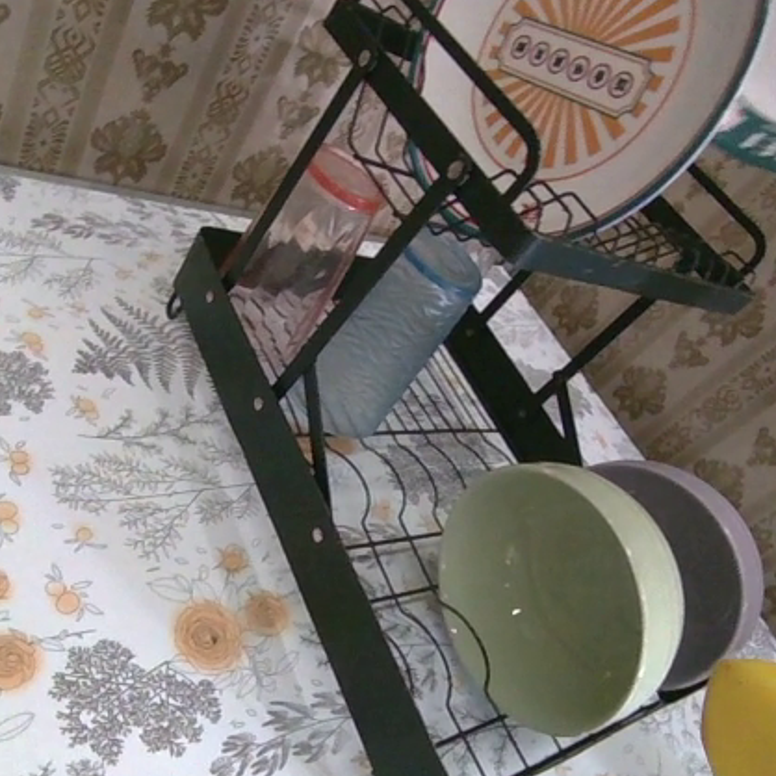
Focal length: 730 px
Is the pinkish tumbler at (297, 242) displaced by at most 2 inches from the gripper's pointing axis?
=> Yep.
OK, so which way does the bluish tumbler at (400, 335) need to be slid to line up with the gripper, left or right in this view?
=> Left.
